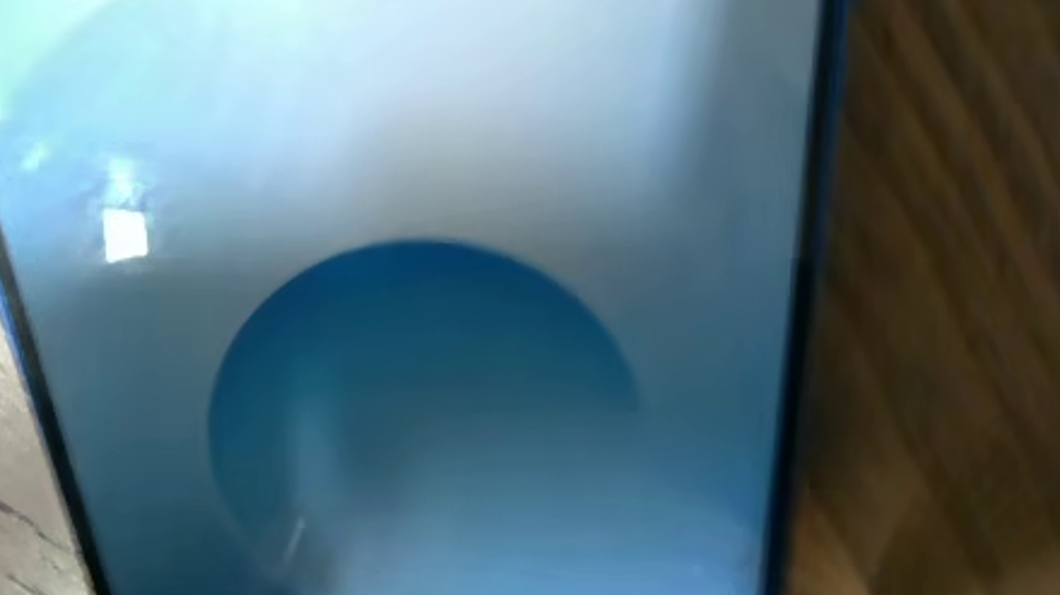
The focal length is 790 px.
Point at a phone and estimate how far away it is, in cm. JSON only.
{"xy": [396, 189], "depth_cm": 7.4}
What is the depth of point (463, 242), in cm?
7.6
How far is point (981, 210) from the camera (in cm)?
8.4
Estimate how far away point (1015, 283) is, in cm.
8.8
